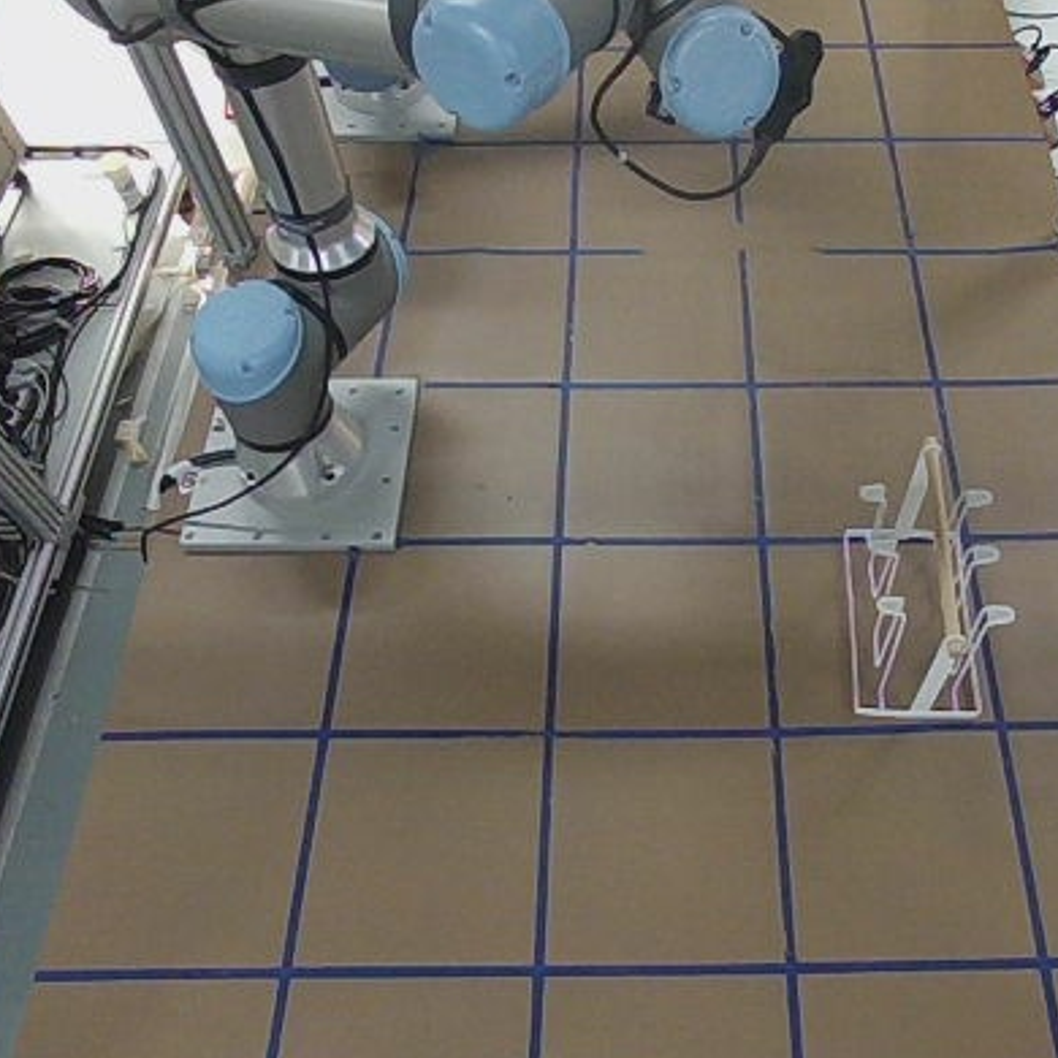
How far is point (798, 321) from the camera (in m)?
1.353
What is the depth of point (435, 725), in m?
1.067
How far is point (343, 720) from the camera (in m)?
1.074
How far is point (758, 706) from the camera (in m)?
1.076
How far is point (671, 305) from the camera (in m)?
1.373
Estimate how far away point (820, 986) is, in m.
0.937
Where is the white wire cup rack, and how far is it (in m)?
(918, 625), 1.118 m
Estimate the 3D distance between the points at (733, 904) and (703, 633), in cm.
29.7
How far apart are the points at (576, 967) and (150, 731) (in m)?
0.520
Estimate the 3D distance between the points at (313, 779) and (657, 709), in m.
0.366
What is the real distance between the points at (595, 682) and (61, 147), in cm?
234.1
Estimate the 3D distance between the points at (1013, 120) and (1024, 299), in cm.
39.0
